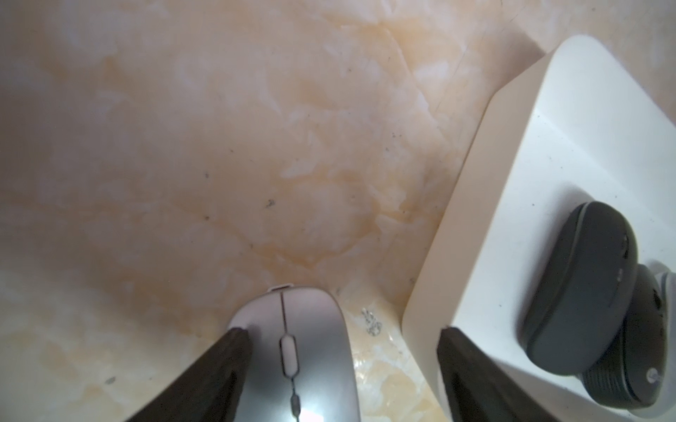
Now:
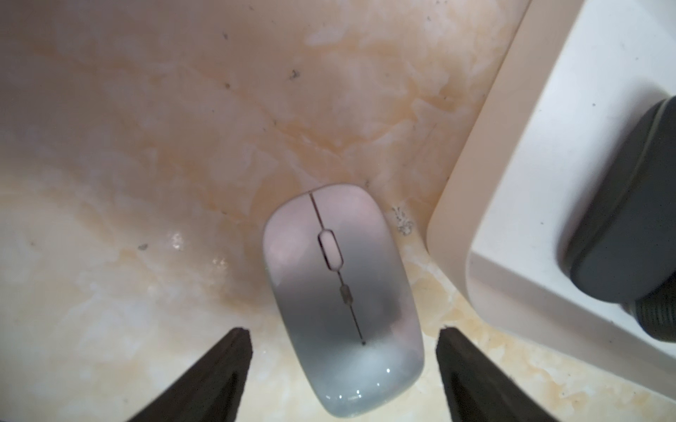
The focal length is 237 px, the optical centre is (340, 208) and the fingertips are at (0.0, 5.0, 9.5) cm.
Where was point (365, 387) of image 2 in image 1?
out of view
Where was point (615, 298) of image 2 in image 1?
[567, 370]
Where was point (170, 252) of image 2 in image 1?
[139, 382]
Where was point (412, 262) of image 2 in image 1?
[381, 361]
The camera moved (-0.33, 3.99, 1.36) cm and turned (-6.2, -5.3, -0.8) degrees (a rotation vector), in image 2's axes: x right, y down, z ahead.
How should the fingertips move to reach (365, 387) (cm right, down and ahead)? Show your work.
Match in image 1: out of view, so can't triangulate
Estimated depth: about 8.9 cm
Right of the camera: about 1.0 cm
Down from the camera: about 6.3 cm
Offset = (right, down, depth) - fingertips = (1.0, 6.3, 8.9) - (0.0, 5.0, 9.5) = (1.0, 1.3, -0.6) cm
Between the fingers? yes
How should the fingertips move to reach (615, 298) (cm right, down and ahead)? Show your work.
Match in image 1: (567, 370)
Lens distortion: small, but non-square pixels can throw off triangulation
Estimated depth: about 13.7 cm
Right of the camera: about 16.0 cm
Down from the camera: about 4.9 cm
Offset = (right, down, depth) - fingertips = (16.0, 4.9, 13.7) - (0.0, 5.0, 9.5) = (16.0, -0.1, 4.2) cm
Between the fingers? no
